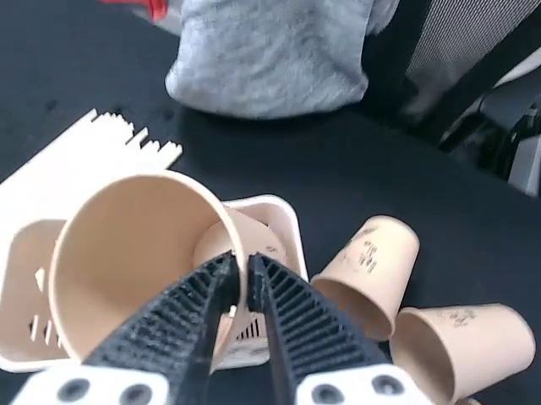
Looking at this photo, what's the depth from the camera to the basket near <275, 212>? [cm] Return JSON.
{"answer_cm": 27.0}
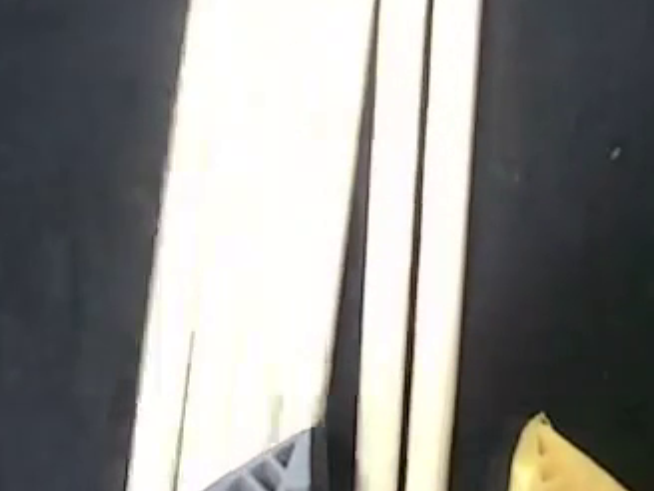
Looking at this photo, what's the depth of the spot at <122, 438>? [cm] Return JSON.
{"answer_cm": 12.9}
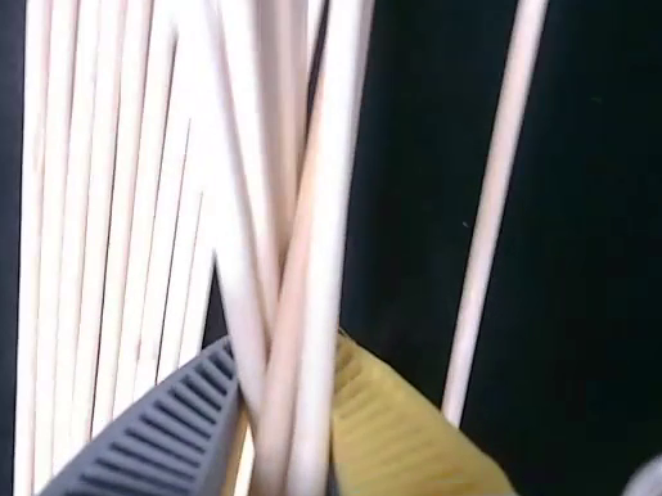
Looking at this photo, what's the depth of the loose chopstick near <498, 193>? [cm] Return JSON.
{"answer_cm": 14.9}
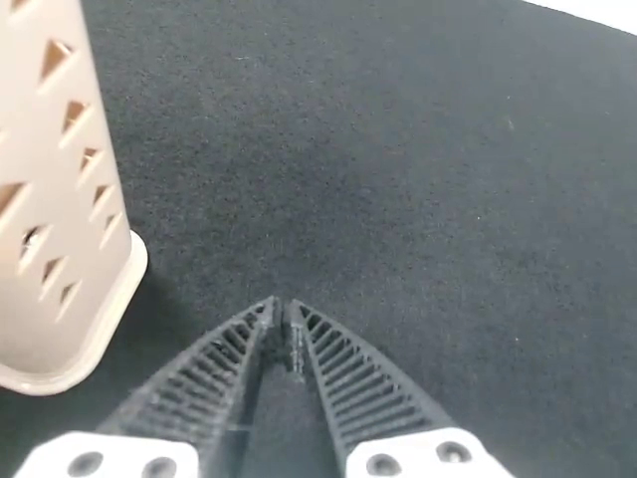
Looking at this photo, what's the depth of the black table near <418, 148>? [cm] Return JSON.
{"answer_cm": 27.8}
